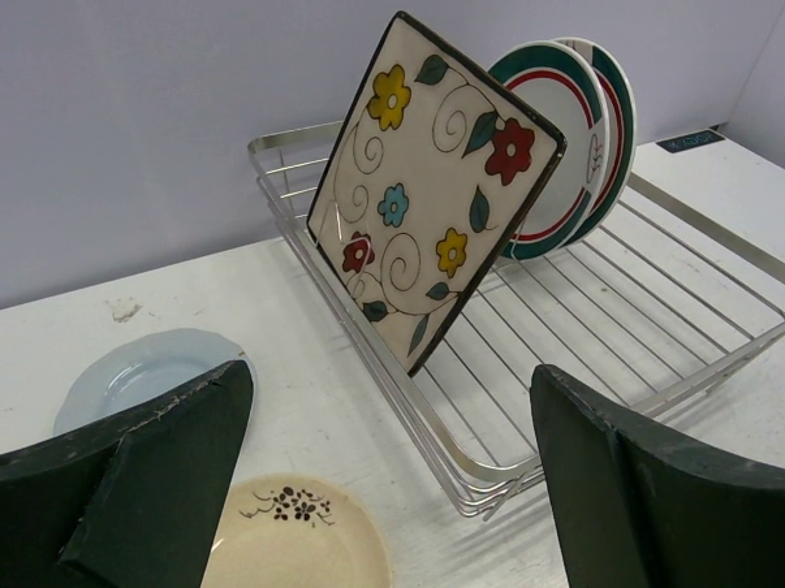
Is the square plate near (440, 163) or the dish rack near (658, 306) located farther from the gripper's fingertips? the dish rack
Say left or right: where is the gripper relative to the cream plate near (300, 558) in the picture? right
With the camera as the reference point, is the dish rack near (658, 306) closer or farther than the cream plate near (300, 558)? farther
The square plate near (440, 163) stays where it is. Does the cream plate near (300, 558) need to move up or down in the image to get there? up
